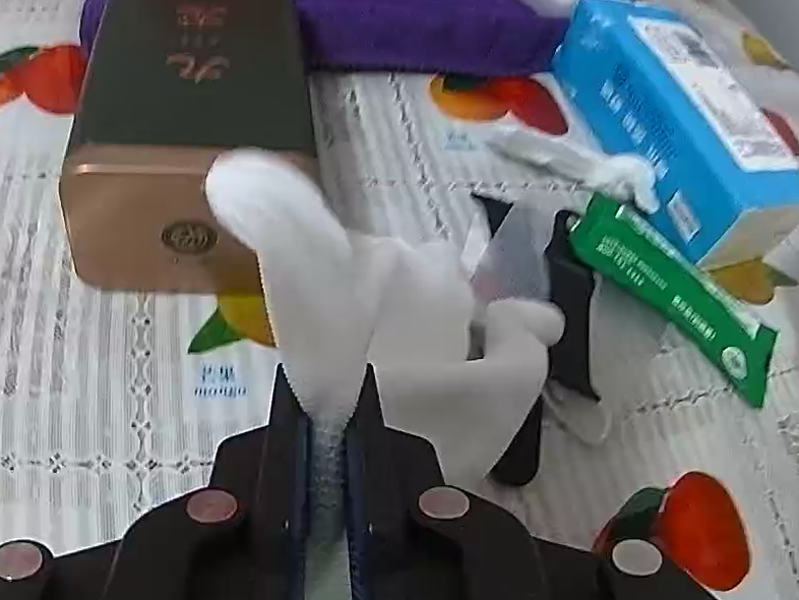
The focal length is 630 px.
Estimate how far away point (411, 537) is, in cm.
7.4
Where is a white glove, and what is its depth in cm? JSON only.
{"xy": [331, 271], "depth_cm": 12.2}
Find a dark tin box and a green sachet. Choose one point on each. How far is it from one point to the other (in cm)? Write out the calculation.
Dark tin box: at (189, 118), depth ≈ 18.7 cm
Green sachet: at (677, 301), depth ≈ 24.7 cm
Gap across the image ≈ 21.1 cm
Depth gap = 24.7 - 18.7 = 6.0 cm
Straight-line distance = sqrt(gap across the image^2 + depth gap^2) = sqrt(21.1^2 + 6.0^2) = 21.9 cm
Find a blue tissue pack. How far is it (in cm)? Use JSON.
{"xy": [677, 118], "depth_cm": 26.1}
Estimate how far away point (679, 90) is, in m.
0.270
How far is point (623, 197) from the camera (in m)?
0.285
